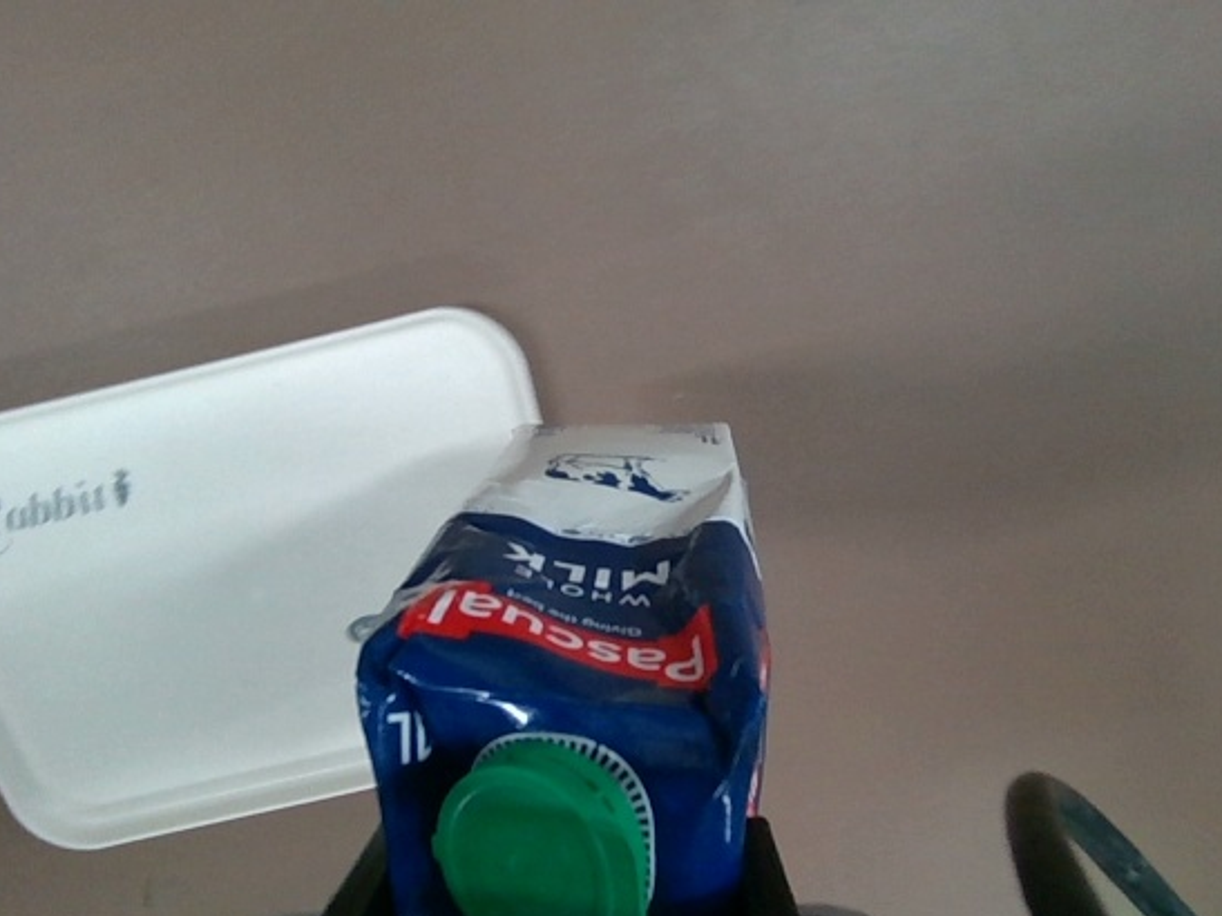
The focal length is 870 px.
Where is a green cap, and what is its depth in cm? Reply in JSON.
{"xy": [541, 843], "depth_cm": 11.9}
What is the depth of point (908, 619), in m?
0.436
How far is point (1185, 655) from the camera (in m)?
0.452
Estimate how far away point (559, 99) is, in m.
0.353
